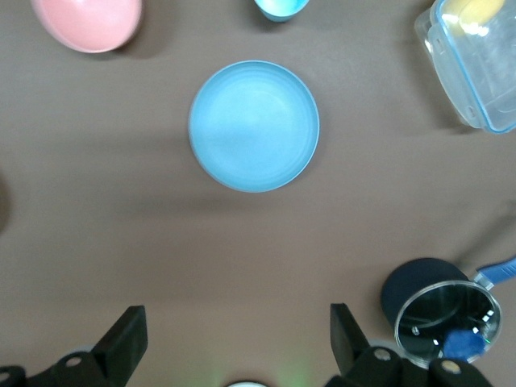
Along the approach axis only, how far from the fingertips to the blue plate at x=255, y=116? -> The blue plate at x=255, y=116 is 35.3 cm ahead.
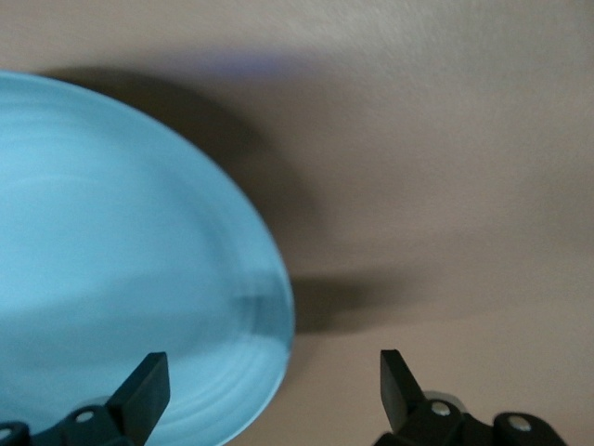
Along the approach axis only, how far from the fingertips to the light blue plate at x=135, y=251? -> The light blue plate at x=135, y=251 is 0.8 cm ahead.
